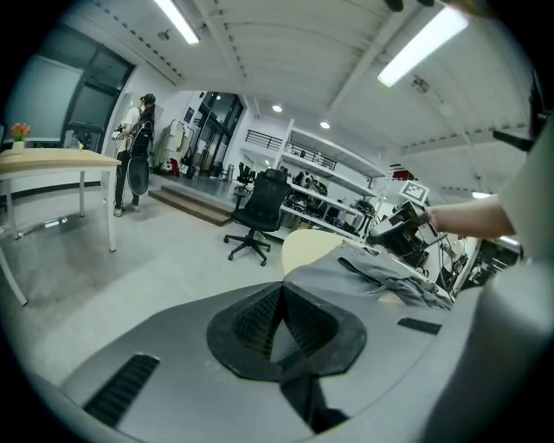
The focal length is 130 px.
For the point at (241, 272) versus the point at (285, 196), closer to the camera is the point at (241, 272).
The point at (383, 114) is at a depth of 1.58 m.
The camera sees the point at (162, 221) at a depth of 1.41 m.
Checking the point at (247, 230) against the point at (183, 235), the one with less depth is the point at (183, 235).
